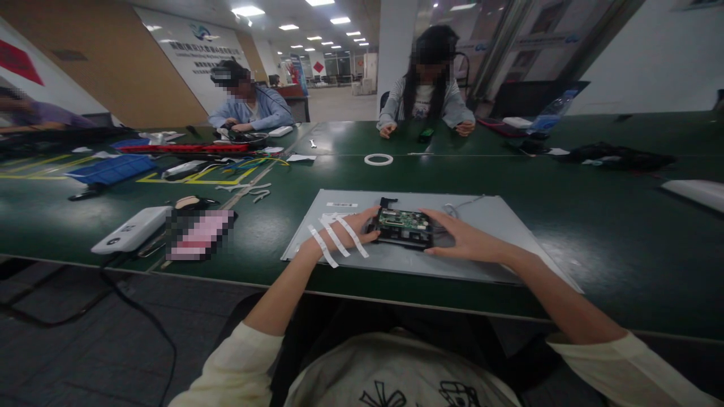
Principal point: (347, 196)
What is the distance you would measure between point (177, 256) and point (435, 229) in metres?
0.549

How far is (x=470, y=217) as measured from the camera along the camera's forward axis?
37.9 centimetres

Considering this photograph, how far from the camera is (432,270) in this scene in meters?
0.285

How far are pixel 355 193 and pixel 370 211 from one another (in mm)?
145

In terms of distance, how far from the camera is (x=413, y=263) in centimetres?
29.6

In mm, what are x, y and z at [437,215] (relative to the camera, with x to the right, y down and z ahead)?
(164, 47, 320)

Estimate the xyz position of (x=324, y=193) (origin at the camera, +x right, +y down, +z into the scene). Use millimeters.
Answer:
(-64, -9, 480)

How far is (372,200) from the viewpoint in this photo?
452 millimetres

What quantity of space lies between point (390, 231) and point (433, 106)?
1.244m

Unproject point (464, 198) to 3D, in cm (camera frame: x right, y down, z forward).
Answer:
(28.8, 0.6, 43.1)

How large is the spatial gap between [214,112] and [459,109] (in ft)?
5.621

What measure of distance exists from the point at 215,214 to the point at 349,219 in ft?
1.131

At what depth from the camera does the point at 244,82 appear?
121.5 centimetres

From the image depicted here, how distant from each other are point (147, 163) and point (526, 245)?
1297 mm

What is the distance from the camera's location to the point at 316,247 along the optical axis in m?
0.275

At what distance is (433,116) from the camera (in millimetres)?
1145

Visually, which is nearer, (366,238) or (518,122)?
(366,238)

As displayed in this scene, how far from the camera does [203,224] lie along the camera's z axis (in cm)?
40.8

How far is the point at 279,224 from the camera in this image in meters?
0.940
